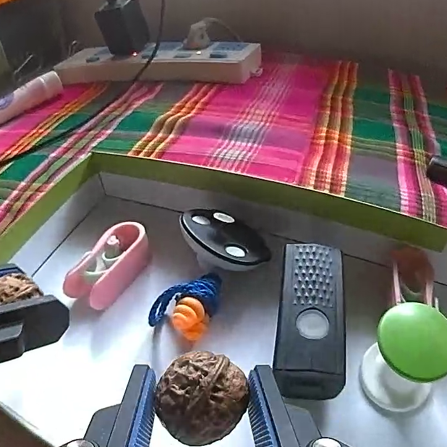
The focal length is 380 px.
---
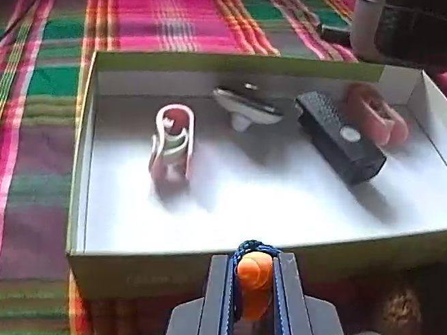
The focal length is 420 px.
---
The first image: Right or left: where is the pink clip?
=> left
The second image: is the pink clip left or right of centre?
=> right
